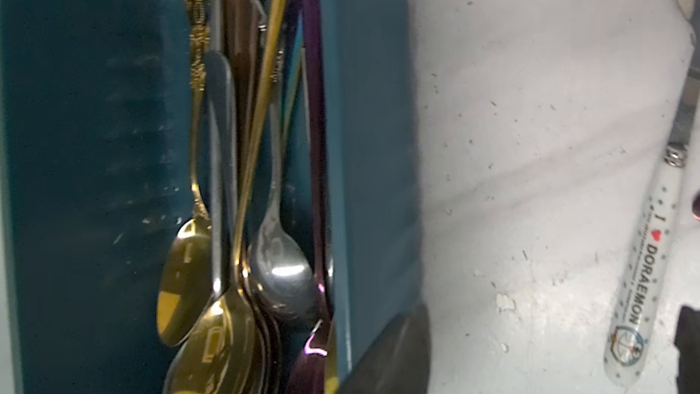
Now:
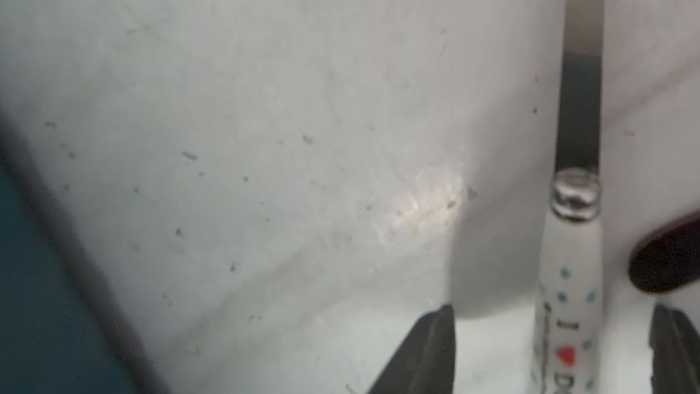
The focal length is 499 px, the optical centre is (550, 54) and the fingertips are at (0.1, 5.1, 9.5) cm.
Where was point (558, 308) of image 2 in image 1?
[657, 208]
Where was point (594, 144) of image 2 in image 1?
[686, 136]
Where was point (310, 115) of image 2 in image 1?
[558, 96]
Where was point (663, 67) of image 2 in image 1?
out of view
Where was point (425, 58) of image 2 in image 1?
[619, 81]
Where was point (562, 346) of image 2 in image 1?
[654, 229]
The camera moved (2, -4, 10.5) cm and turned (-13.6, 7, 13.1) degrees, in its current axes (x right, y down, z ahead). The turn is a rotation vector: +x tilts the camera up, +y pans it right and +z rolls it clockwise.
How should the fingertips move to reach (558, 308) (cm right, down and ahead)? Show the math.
In image 1: (657, 208)
Lens distortion: small
Without the rotation = (657, 208) rotated by (13.6, -7, -13.1) degrees = (609, 64)
Disparity in y = 64 - 308 = -244 px
Pixels from centre = 64 - 54 = 10 px
Depth = (focal length * move down - pixels from centre * move ahead) / disparity = (499 * (-4) - 10 * 10.5) / (-244) = (-1996 - 105) / (-244) = -2101 / (-244) = 8.6 cm
Right of the camera ≈ 0.1 cm
Down from the camera ≈ 4.1 cm
Offset = (right, down, depth) - fingertips = (0.1, 4.1, 8.6) - (0.1, 5.1, 9.5) = (0.0, -1.0, -0.9) cm
Between the fingers? maybe
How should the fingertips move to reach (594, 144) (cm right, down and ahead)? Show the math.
In image 1: (686, 136)
Lens distortion: small
Without the rotation = (686, 136) rotated by (13.6, -7, -13.1) degrees = (623, -8)
Disparity in y = -8 - 144 = -152 px
Pixels from centre = -8 - 54 = -62 px
Depth = (focal length * move down - pixels from centre * move ahead) / disparity = (499 * (-4) - (-62) * 10.5) / (-152) = (-1996 - (-651)) / (-152) = -1345 / (-152) = 8.8 cm
Right of the camera = (x - centre x) * depth / focal length = (594 - 550) * 8.8 / 499 = 0.8 cm
Down from the camera = (y - centre y) * depth / focal length = (144 - 54) * 8.8 / 499 = 1.6 cm
Offset = (right, down, depth) - fingertips = (0.8, 1.6, 8.8) - (0.1, 5.1, 9.5) = (0.7, -3.5, -0.7) cm
Between the fingers? no
